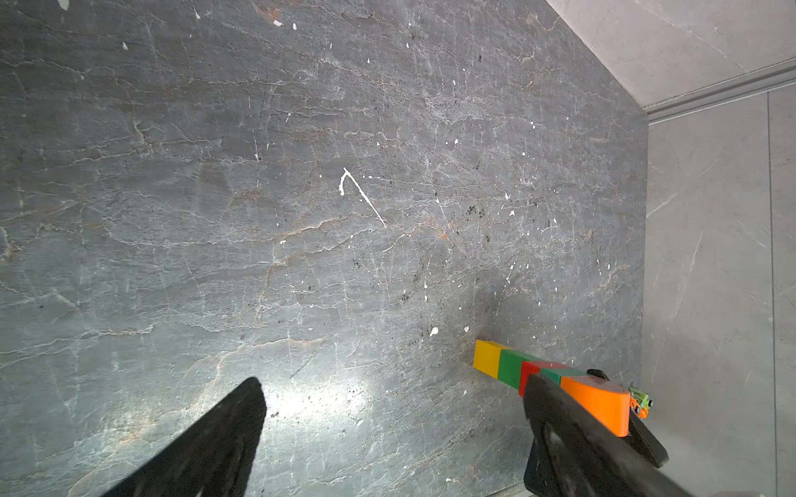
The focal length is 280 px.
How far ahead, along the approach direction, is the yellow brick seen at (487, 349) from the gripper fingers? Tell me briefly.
Roughly 18.1 centimeters ahead of the tips.
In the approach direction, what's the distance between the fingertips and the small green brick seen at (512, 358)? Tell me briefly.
Approx. 15.3 centimeters.
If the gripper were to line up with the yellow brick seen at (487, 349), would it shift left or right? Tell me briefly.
right
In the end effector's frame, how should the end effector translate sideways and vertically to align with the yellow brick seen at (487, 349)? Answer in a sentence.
It's 11.0 centimeters right and 17.6 centimeters down in the gripper's frame.
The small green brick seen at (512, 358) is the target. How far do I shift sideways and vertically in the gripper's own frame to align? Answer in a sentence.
Shift 12.5 centimeters right and 15.7 centimeters down.
